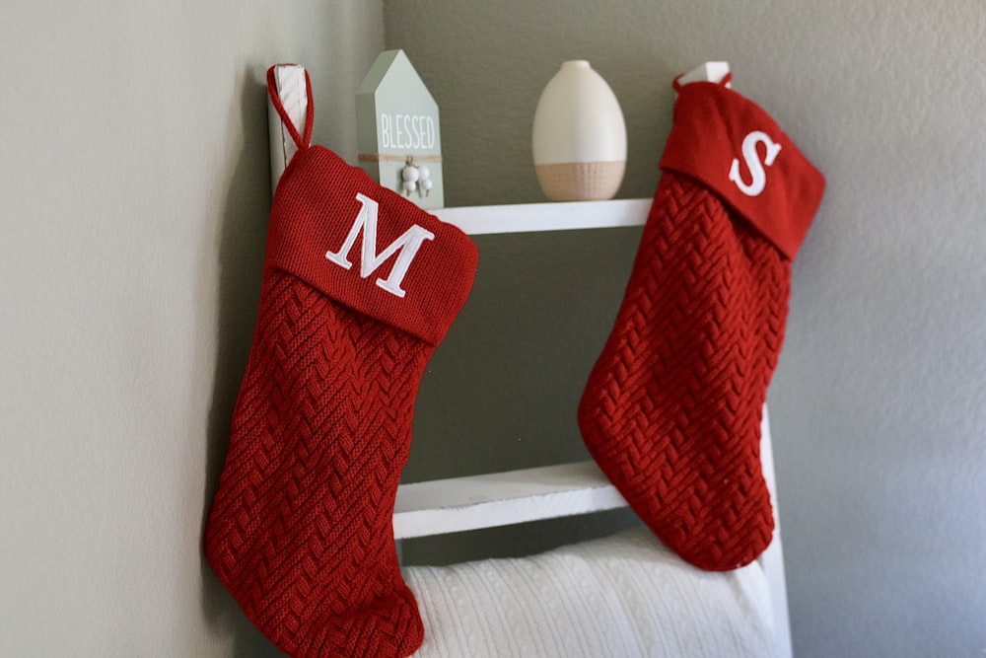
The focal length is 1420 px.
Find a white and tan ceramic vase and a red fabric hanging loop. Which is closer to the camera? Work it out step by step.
White and tan ceramic vase: at (579, 136), depth ≈ 135.3 cm
Red fabric hanging loop: at (284, 114), depth ≈ 118.8 cm
Depths: 118.8 < 135.3
Closer: red fabric hanging loop
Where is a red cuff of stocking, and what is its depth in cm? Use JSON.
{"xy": [369, 247], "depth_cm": 120.0}
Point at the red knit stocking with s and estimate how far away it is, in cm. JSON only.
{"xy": [704, 331], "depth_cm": 134.9}
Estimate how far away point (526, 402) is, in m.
1.59
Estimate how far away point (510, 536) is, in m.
1.60
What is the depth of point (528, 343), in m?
1.58
